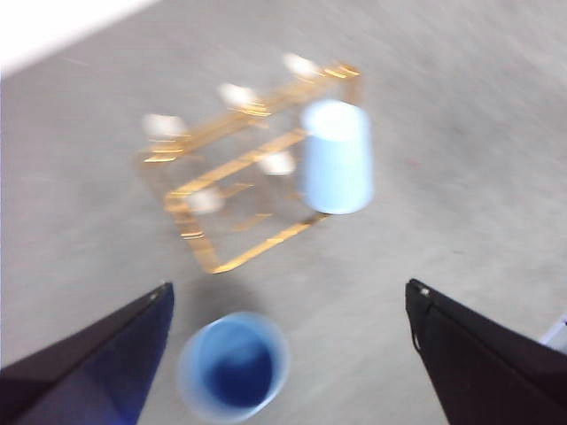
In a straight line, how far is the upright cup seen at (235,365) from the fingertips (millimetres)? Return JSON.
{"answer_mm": 302}

